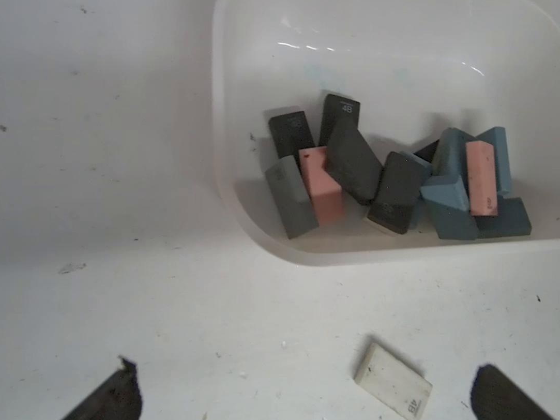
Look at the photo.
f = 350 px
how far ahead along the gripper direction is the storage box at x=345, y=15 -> Something like 0.198 meters.
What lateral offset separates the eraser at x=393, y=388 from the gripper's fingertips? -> Looks like 0.056 meters right.
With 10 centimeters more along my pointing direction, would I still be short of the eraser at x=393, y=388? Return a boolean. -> False
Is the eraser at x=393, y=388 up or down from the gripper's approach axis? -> It's down in the gripper's frame.
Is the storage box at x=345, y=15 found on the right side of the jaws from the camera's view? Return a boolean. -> True
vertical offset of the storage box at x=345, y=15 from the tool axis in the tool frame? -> Move the gripper 0.077 meters up.
